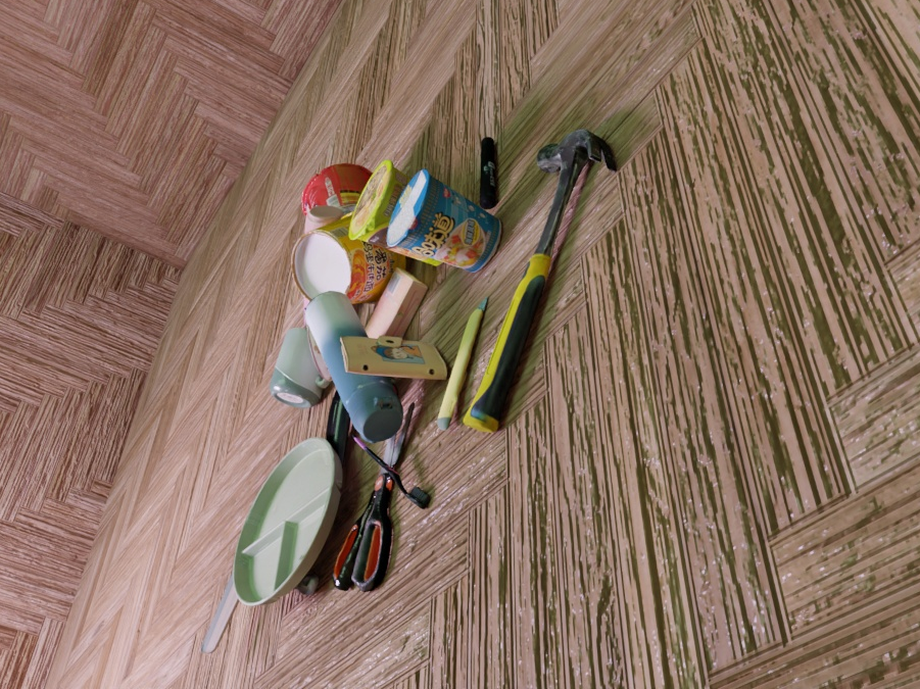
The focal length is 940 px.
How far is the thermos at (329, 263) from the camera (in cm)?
145.1
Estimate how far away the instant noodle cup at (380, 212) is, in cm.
120.8
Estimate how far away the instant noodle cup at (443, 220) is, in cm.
109.3
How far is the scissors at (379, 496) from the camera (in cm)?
107.5
